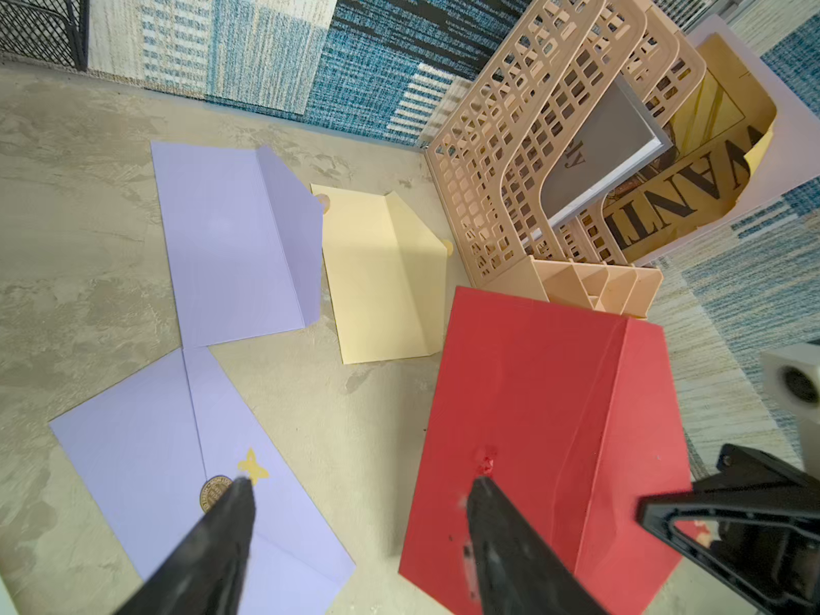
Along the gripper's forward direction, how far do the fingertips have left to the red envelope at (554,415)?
about 0.097 meters
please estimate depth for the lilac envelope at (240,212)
about 0.368 meters
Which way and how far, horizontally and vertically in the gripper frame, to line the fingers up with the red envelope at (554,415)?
right: 0.117 meters; down: 0.069 meters
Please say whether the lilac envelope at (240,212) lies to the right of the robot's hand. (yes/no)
no
